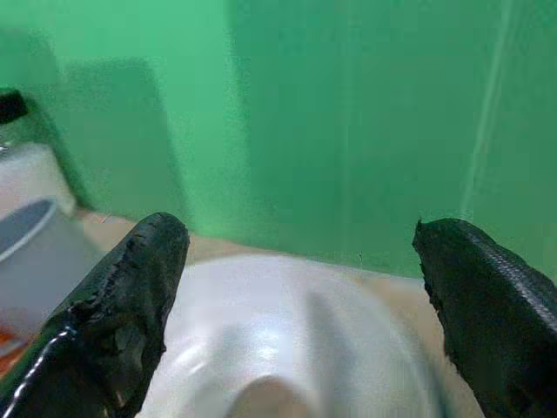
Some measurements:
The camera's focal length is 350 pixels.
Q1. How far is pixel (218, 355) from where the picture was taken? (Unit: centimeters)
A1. 22.1

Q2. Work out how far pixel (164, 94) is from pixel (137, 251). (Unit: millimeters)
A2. 287

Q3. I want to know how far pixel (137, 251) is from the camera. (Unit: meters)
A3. 0.074

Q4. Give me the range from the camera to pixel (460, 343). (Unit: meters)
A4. 0.078

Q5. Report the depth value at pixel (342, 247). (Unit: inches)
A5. 11.6

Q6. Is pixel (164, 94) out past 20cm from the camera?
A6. yes

